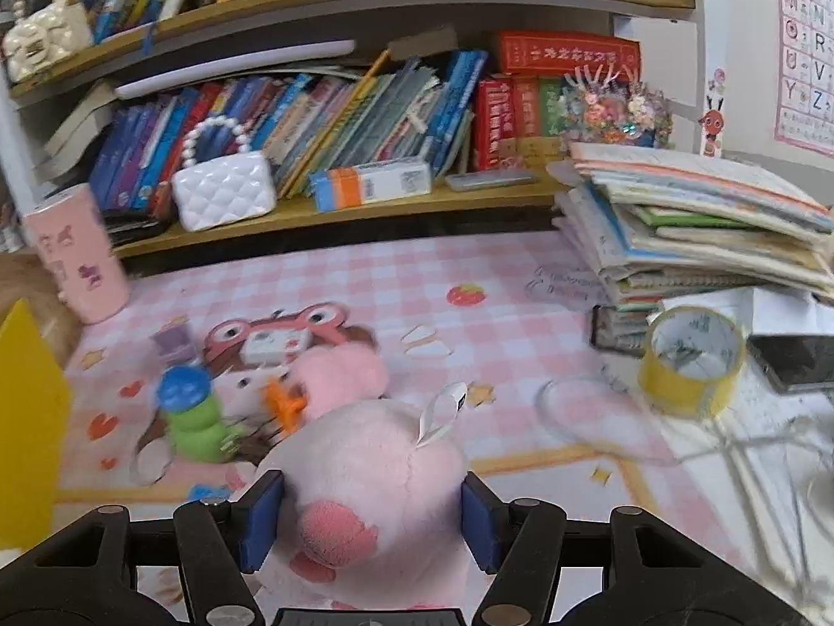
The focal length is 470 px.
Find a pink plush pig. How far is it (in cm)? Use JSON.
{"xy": [368, 534], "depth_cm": 11.2}
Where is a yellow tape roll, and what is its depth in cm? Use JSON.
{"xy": [696, 350], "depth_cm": 32.4}
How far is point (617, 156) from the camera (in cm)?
39.7
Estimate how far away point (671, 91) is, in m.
0.469
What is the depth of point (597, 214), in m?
0.408
